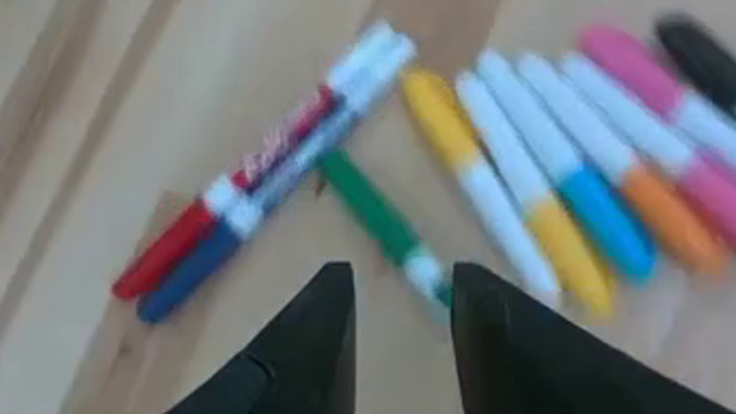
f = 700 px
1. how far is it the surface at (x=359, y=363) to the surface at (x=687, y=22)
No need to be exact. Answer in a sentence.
The real-world distance between the surface at (x=359, y=363) and the surface at (x=687, y=22) is approximately 6 inches.
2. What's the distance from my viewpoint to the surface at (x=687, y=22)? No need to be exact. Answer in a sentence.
Seen from the camera, the surface at (x=687, y=22) lies at a depth of 9 inches.
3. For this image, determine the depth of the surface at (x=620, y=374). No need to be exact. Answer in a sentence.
The distance from the camera to the surface at (x=620, y=374) is 3 inches.
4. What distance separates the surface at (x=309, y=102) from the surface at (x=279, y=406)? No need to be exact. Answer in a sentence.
Measured point to point, the surface at (x=309, y=102) and the surface at (x=279, y=406) are 7 inches apart.
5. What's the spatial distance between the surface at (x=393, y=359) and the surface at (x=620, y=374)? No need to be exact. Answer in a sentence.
The 3D distance between the surface at (x=393, y=359) and the surface at (x=620, y=374) comes to 6 inches.
